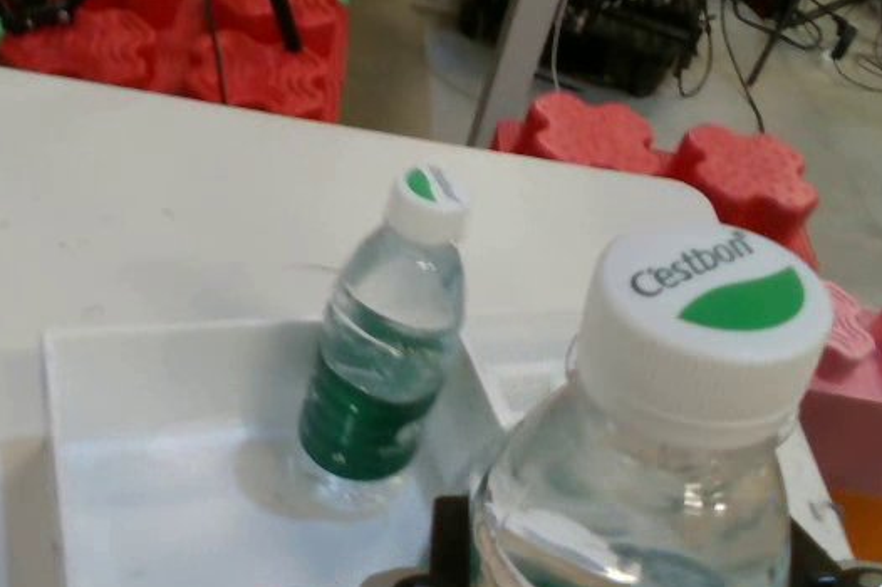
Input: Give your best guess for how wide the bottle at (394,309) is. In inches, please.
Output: 2.2
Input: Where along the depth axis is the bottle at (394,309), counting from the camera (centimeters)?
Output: 40.4
